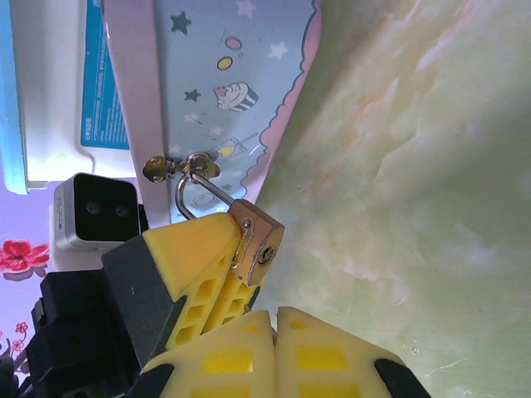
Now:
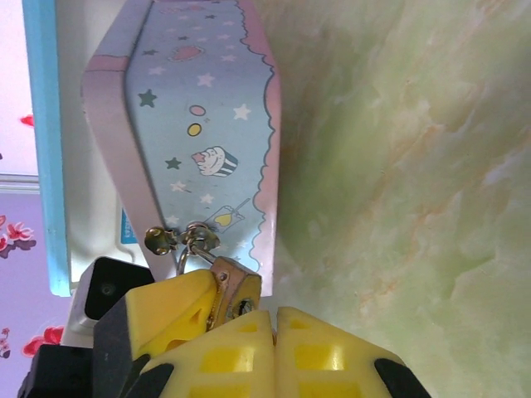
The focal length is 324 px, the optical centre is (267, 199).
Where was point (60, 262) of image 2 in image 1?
[15, 154]
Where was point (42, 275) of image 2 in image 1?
[0, 188]
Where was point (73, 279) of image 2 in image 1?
[30, 177]
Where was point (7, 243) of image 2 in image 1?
out of view
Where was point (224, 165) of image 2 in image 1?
moved
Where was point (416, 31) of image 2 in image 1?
out of view
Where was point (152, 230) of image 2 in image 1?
moved
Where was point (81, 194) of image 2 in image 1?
[37, 83]
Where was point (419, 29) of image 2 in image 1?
out of view
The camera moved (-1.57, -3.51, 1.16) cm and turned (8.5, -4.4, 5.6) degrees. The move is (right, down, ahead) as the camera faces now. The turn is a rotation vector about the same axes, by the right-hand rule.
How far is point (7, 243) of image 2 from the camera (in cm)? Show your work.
Same point in image 1: out of view, so can't triangulate
Depth by eye: about 72.5 cm
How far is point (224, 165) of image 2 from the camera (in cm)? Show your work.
Same point in image 1: it moved, so can't triangulate
Depth by eye: about 14.5 cm
